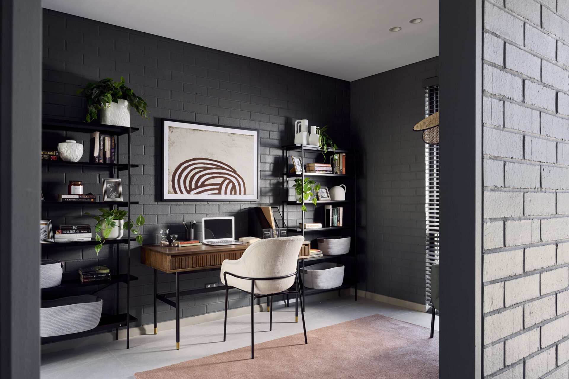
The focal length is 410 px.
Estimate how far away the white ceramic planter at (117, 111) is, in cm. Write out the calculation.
Edges: (100, 113), (130, 113)
Physical span ≈ 24.2 cm
Span in the image = 130 - 100 = 30 px
Depth = focal length · physical span / span in the image = 410 · 24.2 / 30 = 330.7 cm
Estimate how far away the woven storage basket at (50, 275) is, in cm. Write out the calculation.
Edges: (51, 259), (51, 287)
Physical span ≈ 20.2 cm
Span in the image = 287 - 259 = 28 px
Depth = focal length · physical span / span in the image = 410 · 20.2 / 28 = 295.8 cm
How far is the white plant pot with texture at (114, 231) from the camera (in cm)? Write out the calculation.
Edges: (104, 237), (122, 237)
Physical span ≈ 14.4 cm
Span in the image = 122 - 104 = 18 px
Depth = focal length · physical span / span in the image = 410 · 14.4 / 18 = 328.0 cm
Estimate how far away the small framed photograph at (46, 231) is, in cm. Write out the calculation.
Edges: (45, 220), (47, 242)
Physical span ≈ 17.0 cm
Span in the image = √((47 - 45)² + (242 - 220)²) = 22 px
Depth = focal length · physical span / span in the image = 410 · 17.0 / 22 = 316.8 cm
